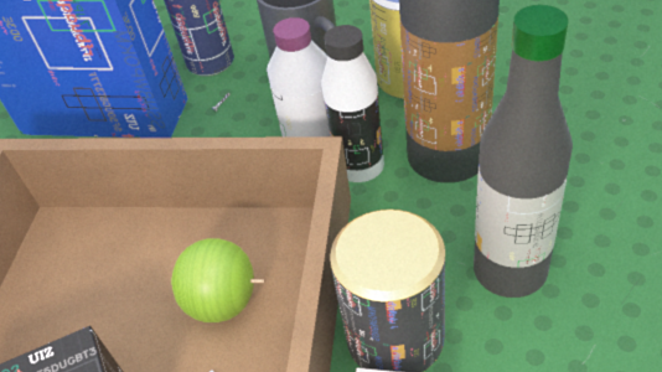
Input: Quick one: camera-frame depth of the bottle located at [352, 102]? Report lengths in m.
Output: about 0.579 m
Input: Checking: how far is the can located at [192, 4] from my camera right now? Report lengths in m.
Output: about 0.715 m
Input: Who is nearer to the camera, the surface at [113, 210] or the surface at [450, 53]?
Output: the surface at [450, 53]
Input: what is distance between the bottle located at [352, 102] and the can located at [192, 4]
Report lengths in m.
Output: about 0.231 m
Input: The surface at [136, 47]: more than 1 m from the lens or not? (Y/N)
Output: N
